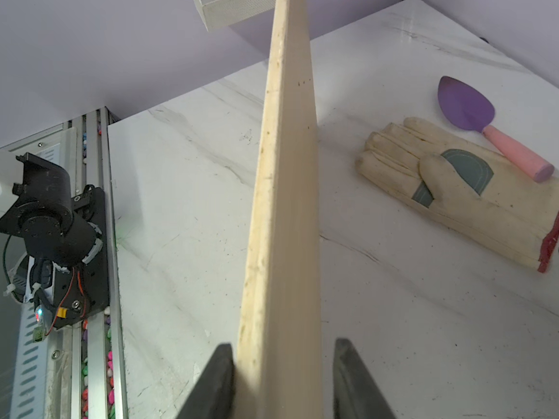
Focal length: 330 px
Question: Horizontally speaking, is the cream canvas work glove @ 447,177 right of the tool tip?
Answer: Yes

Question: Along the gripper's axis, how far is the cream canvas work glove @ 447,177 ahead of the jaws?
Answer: Around 12.6 inches

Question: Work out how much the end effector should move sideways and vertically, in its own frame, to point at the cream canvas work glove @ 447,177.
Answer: Right: 8.6 inches and down: 4.2 inches

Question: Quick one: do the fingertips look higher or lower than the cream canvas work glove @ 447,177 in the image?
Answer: Lower

